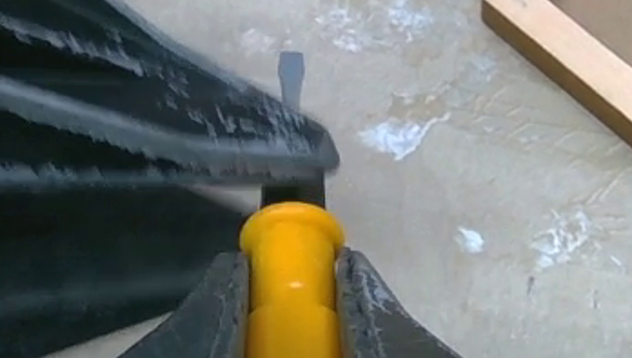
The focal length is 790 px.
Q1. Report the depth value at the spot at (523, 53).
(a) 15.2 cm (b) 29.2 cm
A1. (b)

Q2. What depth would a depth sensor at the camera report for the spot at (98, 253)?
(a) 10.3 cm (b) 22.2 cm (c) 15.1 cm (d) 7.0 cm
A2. (c)

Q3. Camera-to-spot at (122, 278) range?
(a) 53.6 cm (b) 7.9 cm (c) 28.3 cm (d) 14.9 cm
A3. (d)

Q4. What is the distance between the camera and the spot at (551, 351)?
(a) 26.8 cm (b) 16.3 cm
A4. (a)

